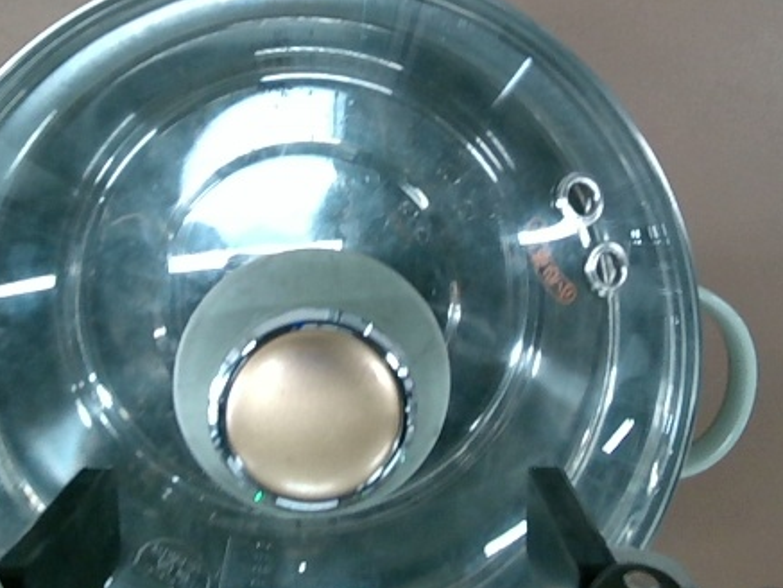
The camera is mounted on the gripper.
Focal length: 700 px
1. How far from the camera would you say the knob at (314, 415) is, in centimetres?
14.7
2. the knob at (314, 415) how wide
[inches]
1.5
